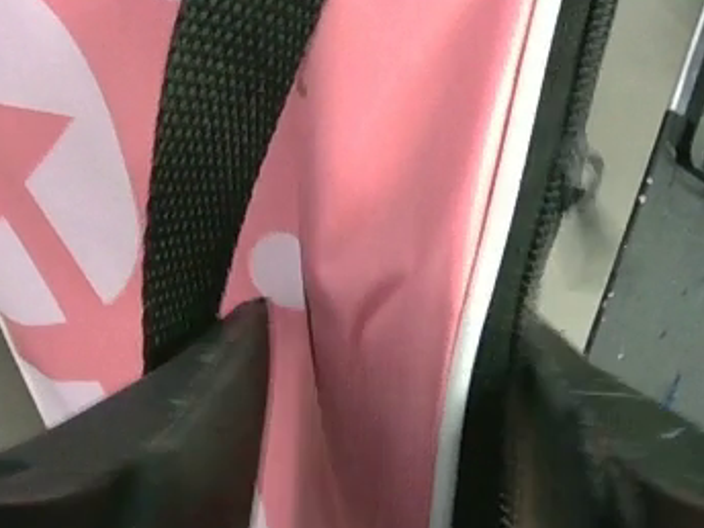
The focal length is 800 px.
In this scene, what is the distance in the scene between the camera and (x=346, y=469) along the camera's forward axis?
0.133 m

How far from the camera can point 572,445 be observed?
0.289ft

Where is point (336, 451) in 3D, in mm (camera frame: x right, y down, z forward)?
(-2, 31, 135)

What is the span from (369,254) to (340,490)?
1.66 inches

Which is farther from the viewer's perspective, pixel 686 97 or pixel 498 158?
pixel 686 97

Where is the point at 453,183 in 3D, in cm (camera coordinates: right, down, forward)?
(1.4, -1.1, 11.0)

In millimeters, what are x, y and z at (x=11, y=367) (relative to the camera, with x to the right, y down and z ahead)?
(-107, 32, 256)

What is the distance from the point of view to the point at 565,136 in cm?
10.9

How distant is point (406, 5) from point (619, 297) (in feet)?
0.994

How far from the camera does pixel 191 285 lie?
121 millimetres

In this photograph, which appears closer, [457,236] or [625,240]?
[457,236]

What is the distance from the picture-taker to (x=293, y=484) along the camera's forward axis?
148 mm

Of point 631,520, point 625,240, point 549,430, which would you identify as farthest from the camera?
point 625,240

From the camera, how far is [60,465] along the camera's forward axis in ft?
0.255

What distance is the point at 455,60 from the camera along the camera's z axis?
0.356 ft

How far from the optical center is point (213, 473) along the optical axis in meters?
0.103

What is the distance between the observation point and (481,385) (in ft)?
0.371

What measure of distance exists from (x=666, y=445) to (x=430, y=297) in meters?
0.040

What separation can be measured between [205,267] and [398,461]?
0.041 meters

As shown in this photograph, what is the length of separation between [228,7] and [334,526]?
0.285 ft

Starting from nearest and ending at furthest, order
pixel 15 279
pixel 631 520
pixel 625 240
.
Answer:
pixel 631 520, pixel 15 279, pixel 625 240

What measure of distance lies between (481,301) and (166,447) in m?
0.048

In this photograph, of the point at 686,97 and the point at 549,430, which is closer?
the point at 549,430
